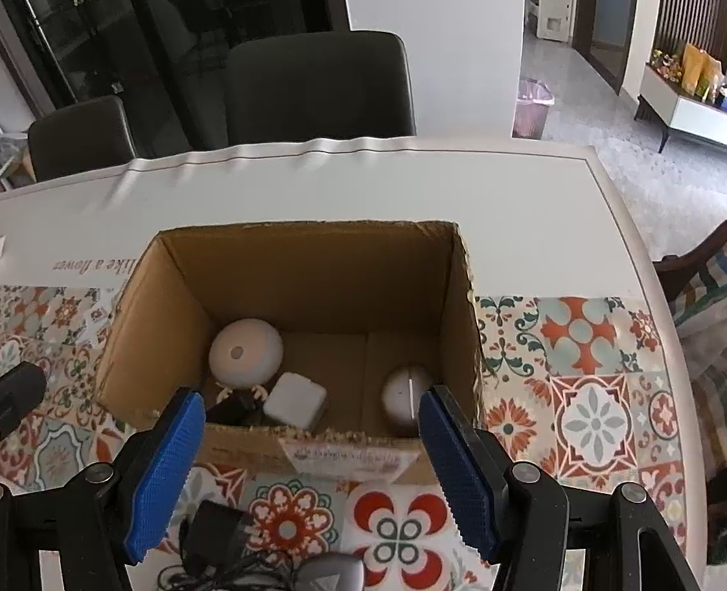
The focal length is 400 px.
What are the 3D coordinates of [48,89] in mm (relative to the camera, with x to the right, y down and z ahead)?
(-1499, -1027, 1297)

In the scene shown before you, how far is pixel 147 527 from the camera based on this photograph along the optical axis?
69mm

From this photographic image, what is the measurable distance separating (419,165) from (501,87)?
103.1cm

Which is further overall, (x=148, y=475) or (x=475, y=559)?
(x=475, y=559)

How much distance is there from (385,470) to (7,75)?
2190 millimetres

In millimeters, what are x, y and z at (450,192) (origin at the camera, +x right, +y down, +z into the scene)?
(115, -133, 504)

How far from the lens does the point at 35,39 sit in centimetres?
108.1

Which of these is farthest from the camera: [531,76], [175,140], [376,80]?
[531,76]

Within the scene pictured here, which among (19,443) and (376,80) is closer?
(19,443)

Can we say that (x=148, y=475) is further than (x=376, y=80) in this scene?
No

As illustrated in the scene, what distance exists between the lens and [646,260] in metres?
0.414

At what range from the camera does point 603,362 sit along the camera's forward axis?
35.2 cm

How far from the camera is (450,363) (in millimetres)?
293

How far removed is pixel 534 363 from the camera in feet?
1.184

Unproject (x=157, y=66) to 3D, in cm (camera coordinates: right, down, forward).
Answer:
(-82.0, -95.5, 128.7)

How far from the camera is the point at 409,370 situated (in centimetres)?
33.1

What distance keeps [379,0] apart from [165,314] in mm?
1237

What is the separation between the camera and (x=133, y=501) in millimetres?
68

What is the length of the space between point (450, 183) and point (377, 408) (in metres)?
0.322

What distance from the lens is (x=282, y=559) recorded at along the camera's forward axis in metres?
0.273

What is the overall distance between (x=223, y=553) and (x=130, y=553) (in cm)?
24.7

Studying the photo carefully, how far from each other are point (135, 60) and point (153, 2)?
33.0cm

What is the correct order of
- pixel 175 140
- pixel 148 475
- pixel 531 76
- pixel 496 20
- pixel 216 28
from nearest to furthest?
pixel 148 475
pixel 496 20
pixel 216 28
pixel 175 140
pixel 531 76
